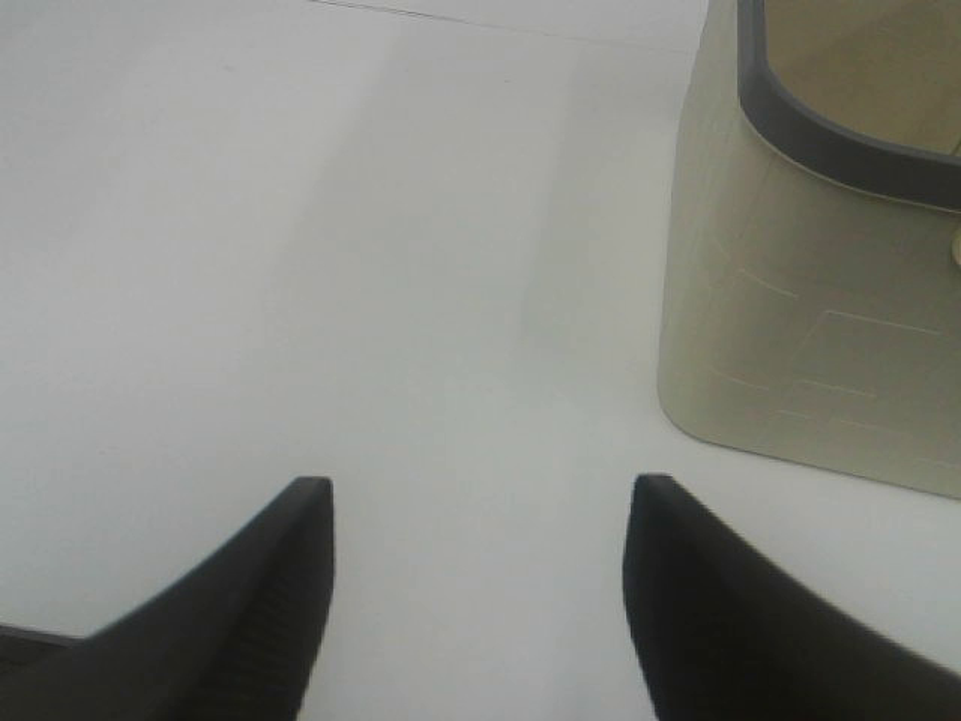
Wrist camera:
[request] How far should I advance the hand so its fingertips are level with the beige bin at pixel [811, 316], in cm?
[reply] About 20.0 centimeters.
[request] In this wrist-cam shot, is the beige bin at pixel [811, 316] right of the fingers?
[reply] yes
